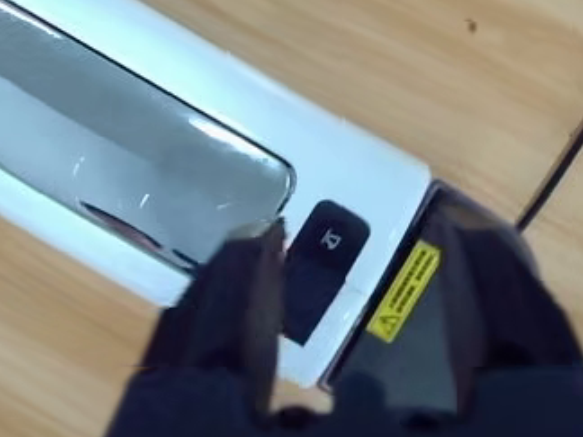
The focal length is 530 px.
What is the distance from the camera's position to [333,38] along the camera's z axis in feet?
1.30

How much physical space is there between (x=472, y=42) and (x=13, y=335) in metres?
0.41

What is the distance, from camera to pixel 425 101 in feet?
1.27

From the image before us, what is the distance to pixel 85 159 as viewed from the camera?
0.19 meters

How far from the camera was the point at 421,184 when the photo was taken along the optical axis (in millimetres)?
187

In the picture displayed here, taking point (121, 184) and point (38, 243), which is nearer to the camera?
point (121, 184)

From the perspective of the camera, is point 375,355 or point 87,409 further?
point 87,409

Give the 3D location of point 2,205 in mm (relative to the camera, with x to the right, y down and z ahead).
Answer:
(-103, -4, 206)

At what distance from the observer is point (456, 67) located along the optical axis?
1.258ft

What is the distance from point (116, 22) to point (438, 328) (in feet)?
0.56

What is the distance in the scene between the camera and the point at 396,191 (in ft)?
0.59

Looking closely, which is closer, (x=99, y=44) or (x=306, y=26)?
(x=99, y=44)

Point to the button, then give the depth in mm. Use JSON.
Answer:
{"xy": [317, 258], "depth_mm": 173}

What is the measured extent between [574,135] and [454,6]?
12.8 centimetres

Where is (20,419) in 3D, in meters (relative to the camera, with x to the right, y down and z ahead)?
(-0.207, 0.156, 0.430)

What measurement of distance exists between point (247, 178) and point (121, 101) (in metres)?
0.05

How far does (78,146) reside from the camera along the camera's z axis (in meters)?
0.19

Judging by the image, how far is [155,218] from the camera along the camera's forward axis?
0.18 metres
